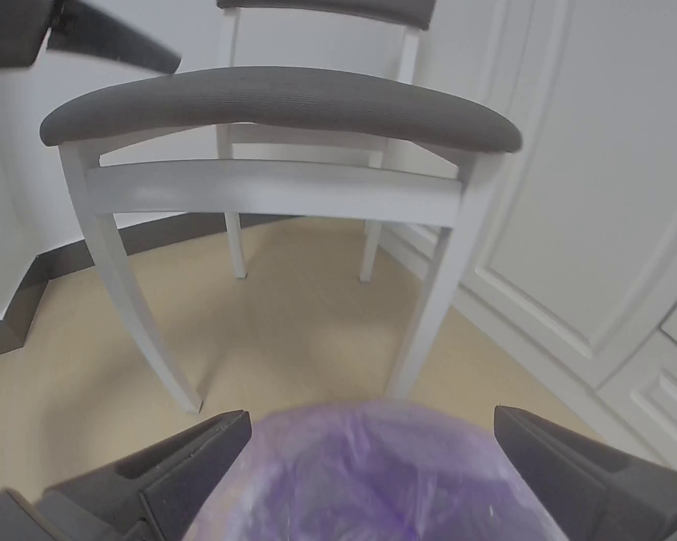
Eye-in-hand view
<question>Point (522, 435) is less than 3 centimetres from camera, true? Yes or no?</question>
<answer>No.</answer>
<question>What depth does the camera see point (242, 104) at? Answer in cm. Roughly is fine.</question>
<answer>13 centimetres.</answer>
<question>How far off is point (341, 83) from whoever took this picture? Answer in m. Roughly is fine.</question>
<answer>0.13 metres.</answer>
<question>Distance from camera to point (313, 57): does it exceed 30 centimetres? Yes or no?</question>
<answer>Yes.</answer>
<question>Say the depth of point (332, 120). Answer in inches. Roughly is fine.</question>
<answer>6 inches.</answer>
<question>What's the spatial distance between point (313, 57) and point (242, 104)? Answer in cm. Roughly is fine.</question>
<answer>80 centimetres.</answer>
